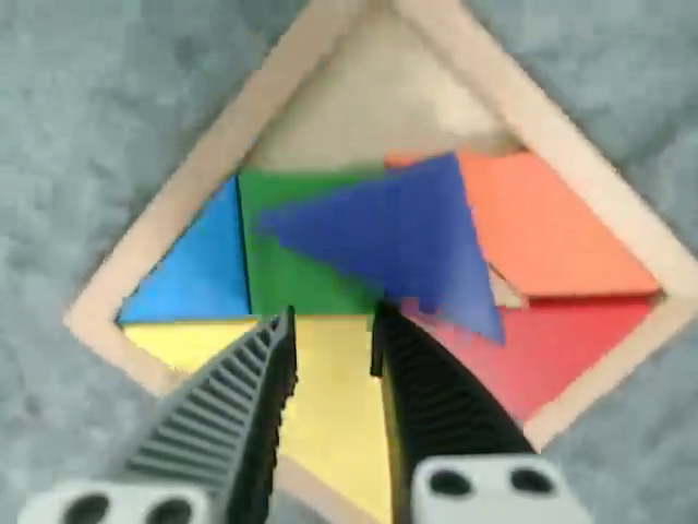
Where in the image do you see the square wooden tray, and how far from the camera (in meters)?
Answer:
(x=176, y=213), 0.120 m
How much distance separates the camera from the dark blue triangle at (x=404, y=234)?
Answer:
The image puts the dark blue triangle at (x=404, y=234) at a depth of 0.118 m.
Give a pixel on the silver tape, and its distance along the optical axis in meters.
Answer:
I don't see the silver tape anywhere in the frame.
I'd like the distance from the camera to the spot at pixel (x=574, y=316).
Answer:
From where the picture was taken, the spot at pixel (x=574, y=316) is about 0.124 m away.
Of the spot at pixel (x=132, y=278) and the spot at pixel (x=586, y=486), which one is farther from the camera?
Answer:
Of the spot at pixel (x=586, y=486) and the spot at pixel (x=132, y=278), the more remote from the camera is the spot at pixel (x=586, y=486).
